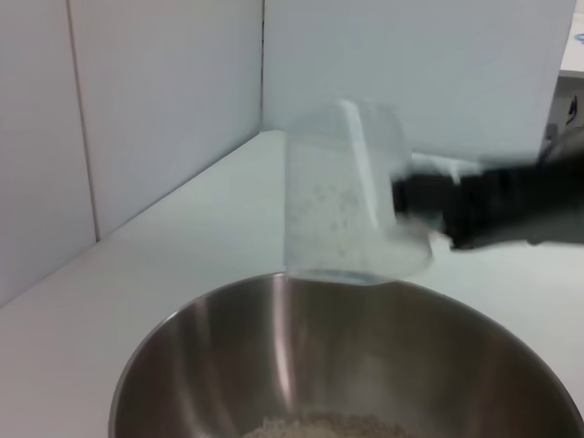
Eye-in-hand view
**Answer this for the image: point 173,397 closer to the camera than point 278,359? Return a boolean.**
true

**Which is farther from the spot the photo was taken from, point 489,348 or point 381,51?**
point 381,51

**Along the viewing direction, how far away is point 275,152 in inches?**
about 32.0 inches

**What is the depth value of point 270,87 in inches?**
about 34.4 inches

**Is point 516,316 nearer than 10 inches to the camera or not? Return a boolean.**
false

